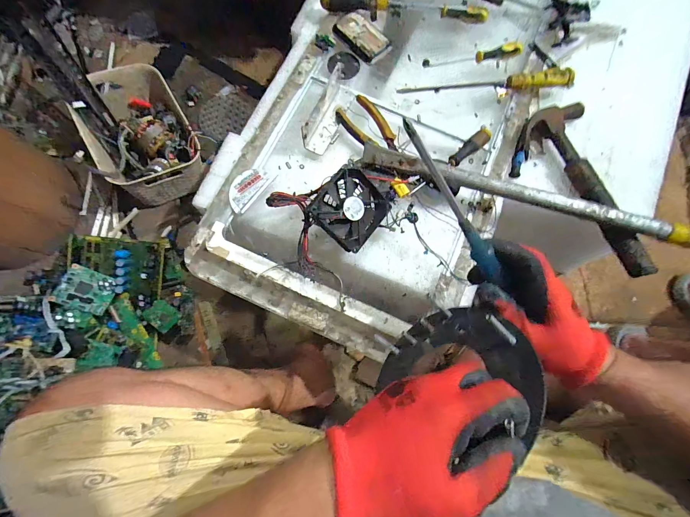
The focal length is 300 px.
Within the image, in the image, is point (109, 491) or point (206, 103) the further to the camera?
point (206, 103)

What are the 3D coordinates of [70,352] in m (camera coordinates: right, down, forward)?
(-0.559, 0.192, 0.615)

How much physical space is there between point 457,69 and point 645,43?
307 millimetres

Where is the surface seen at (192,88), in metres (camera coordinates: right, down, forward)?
(-0.408, -0.455, 0.807)

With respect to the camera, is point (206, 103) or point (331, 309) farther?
point (206, 103)

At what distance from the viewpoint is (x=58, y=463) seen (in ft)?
0.808

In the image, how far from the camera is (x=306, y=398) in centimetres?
56.2

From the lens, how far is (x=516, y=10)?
0.569 meters

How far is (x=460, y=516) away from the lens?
0.178 meters

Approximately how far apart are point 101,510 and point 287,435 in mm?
162

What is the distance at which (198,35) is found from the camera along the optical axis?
0.878m

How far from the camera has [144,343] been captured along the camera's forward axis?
2.183ft

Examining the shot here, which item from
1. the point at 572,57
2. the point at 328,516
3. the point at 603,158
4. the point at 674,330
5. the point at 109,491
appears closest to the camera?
the point at 328,516

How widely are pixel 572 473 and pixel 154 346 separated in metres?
0.780

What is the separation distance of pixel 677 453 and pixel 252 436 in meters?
0.417

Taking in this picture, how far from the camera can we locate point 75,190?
0.744 m

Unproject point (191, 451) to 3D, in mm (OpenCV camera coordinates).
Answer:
(-145, 182, 284)

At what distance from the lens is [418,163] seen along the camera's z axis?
0.455 meters

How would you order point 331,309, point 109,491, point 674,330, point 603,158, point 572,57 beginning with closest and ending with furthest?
point 109,491
point 331,309
point 603,158
point 572,57
point 674,330

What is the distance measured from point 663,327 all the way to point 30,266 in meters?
1.534

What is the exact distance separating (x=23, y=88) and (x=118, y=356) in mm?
791

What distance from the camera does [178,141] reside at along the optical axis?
70.4cm
